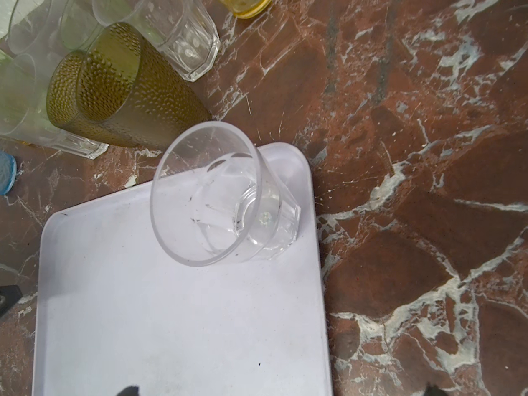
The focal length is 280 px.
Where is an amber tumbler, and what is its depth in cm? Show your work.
Pixel: (136, 98)
Edge pixels: (104, 128), (168, 62)
Span in pixels = √((168 - 104)² + (128 - 62)²) = 92 px
Actual span ≈ 7.0 cm
Distance from the camera = focal length × actual span / span in pixels = 280 × 7.0 / 92 = 21.3 cm
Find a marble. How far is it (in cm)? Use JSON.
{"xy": [485, 116], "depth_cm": 19.5}
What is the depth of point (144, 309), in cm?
30.3
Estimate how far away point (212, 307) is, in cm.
26.7
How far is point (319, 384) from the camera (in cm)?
21.7
